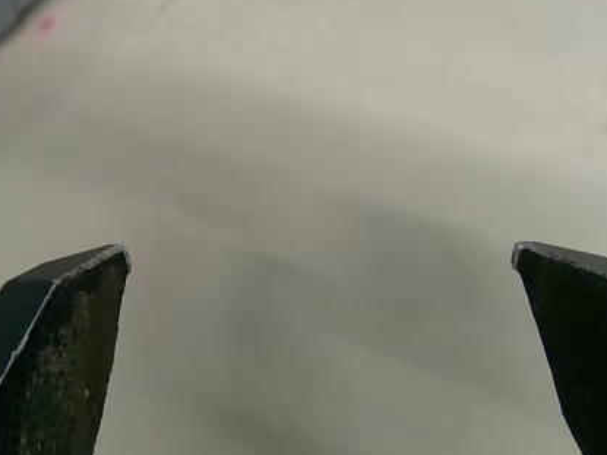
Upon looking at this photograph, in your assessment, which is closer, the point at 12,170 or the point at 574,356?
the point at 574,356

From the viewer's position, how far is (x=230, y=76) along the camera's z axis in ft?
0.640

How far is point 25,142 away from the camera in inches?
7.05

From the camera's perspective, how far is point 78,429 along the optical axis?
0.074 m

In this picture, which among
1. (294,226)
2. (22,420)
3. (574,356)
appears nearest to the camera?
(22,420)

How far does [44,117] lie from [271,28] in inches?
3.40

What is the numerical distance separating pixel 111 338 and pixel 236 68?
0.130 meters

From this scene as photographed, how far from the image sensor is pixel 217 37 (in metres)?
0.206

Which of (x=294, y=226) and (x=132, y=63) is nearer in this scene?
(x=294, y=226)

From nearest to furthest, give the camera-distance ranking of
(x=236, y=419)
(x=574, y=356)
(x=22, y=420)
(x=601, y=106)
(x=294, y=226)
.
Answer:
1. (x=22, y=420)
2. (x=574, y=356)
3. (x=236, y=419)
4. (x=294, y=226)
5. (x=601, y=106)

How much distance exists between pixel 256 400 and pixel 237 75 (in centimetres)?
11.4

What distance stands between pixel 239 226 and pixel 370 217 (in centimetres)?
3.6

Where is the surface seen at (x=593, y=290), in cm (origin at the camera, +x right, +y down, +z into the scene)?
(3.9, 0.9, 8.0)

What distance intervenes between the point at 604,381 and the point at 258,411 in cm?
7.2

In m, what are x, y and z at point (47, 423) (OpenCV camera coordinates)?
(-0.030, 0.023, 0.065)

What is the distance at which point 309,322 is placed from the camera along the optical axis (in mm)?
139

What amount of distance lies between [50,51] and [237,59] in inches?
2.72

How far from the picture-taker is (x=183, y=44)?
0.671 feet

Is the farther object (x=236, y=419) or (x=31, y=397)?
(x=236, y=419)

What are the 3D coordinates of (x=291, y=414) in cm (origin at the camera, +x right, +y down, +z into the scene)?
(-0.3, 4.1, 12.5)

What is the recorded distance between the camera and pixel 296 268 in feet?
0.490

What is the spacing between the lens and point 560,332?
9.0 centimetres

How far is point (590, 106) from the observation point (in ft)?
0.609
